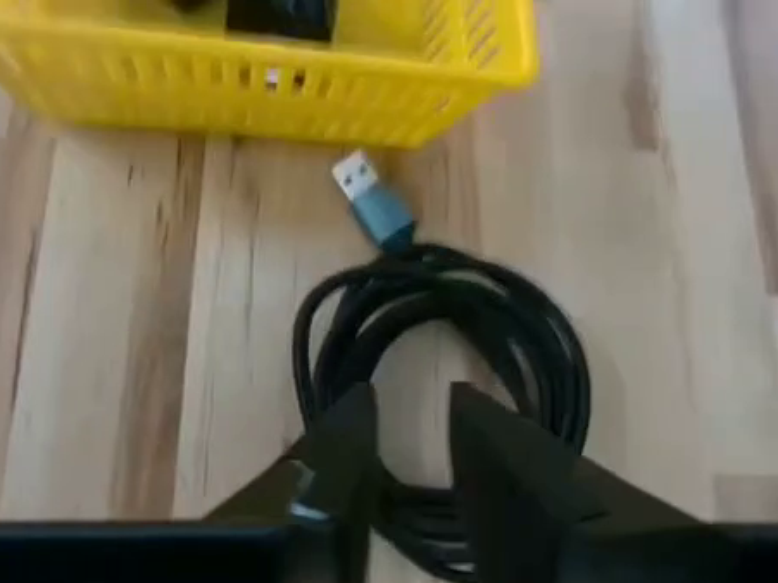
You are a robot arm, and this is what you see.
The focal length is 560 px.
How far forward along the gripper's pointing direction does the blue-and-silver USB plug sit relative to the gripper's fingertips? Tell me briefly. About 9.1 cm along the axis.
How far forward along the gripper's pointing direction does the small yellow slotted plastic bin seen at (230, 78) sit relative to the gripper's fingertips? Tell me briefly. About 6.3 cm along the axis.
right of the claw: the small yellow slotted plastic bin? (Y/N) N
Should the gripper go up or down in the onboard camera view so it's aimed squarely at the small yellow slotted plastic bin? Tell me briefly. Up, in its own frame.
